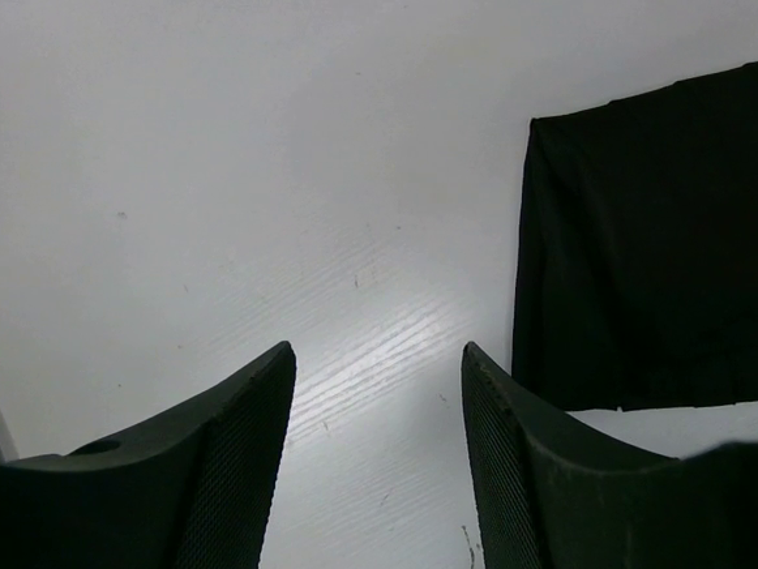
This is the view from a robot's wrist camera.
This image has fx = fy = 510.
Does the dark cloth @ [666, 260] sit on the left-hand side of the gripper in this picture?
no
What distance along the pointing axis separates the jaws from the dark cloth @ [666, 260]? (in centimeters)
roughly 15.1 centimeters
